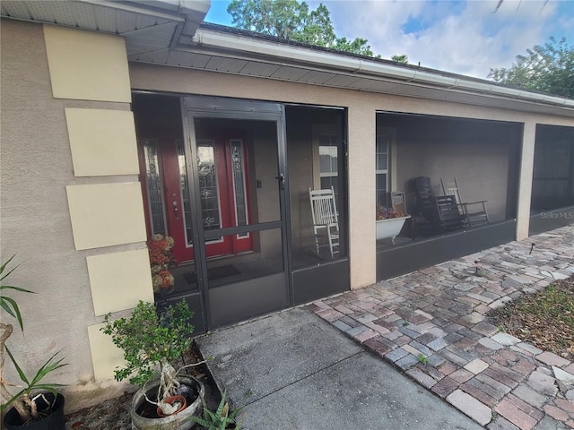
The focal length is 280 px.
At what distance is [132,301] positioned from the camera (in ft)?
6.41

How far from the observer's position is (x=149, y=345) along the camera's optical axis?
1654 mm

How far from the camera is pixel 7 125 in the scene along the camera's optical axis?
5.16 feet

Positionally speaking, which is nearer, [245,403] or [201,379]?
[245,403]

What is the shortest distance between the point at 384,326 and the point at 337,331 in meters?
0.45

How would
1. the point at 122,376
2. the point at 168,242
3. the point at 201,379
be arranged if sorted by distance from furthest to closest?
1. the point at 168,242
2. the point at 201,379
3. the point at 122,376

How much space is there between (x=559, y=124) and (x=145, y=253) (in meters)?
7.90

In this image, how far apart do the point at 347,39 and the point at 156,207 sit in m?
21.3

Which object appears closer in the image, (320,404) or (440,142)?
(320,404)

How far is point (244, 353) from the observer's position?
2379mm

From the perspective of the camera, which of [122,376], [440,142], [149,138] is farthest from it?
[440,142]

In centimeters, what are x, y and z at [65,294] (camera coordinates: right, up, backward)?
(-141, -50, -178)

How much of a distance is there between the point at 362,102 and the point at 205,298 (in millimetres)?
2778

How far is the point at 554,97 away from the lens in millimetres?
4574

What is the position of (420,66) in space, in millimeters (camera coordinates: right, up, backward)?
(1515, 1688, -3180)

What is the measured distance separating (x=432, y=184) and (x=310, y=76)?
4933 millimetres

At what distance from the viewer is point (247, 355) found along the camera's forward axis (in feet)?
7.73

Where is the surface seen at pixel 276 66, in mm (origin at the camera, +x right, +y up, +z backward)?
(-90, 1290, -2430)

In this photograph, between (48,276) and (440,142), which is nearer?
(48,276)

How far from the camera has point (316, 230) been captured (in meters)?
4.35

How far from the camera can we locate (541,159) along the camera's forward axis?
810 cm

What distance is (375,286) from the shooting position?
368cm

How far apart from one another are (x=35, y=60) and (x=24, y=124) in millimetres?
369
